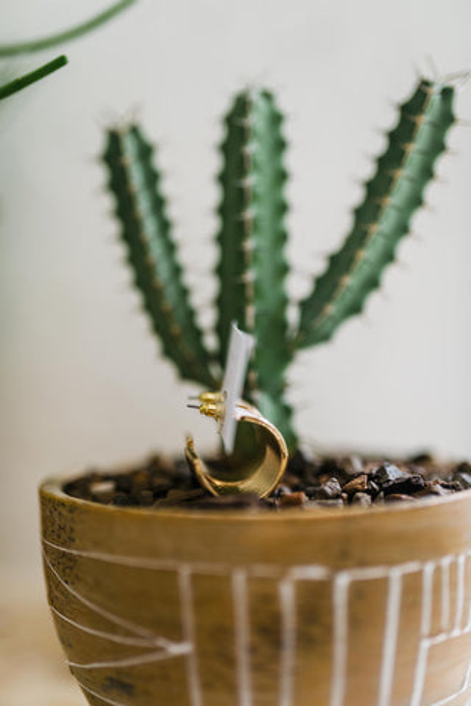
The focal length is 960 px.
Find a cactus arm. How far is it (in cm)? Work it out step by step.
Position in the image: (255, 249)
Edges: (246, 93), (290, 443)
Size in the image = sqrt((290 - 246)^2 + (443 - 93)^2) = 353 px
Actual size ≈ 8.6 cm
Distance = focal length * actual size / size in the image = 960 * 8.6 / 353 = 23.4 cm
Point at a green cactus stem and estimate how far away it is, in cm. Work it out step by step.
Position in the image: (270, 237)
Edges: (149, 314), (452, 122)
Size in the image = sqrt((452 - 149)^2 + (314 - 122)^2) = 359 px
Actual size ≈ 8.8 cm
Distance = focal length * actual size / size in the image = 960 * 8.8 / 359 = 23.5 cm
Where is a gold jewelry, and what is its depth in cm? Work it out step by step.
Position in the image: (245, 466)
Edges: (203, 393), (267, 494)
Size in the image = sqrt((267 - 203)^2 + (494 - 393)^2) = 120 px
Actual size ≈ 2.5 cm
Distance = focal length * actual size / size in the image = 960 * 2.5 / 120 = 20.0 cm
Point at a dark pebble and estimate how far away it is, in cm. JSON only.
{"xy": [404, 486], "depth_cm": 18.7}
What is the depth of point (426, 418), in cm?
30.4
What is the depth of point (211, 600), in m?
0.163
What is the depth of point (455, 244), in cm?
29.9
